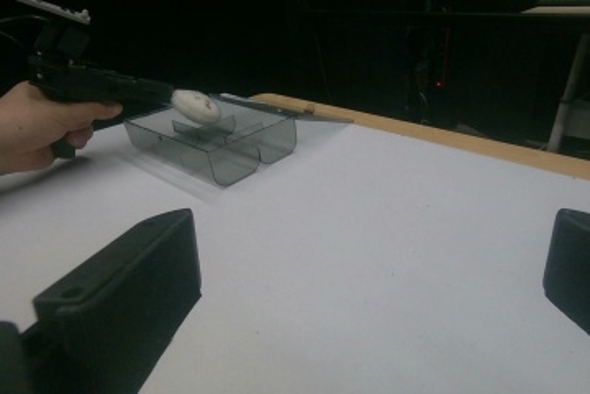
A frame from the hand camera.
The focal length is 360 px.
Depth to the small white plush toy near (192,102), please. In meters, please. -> 0.461
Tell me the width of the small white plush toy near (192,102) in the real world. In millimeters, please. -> 38
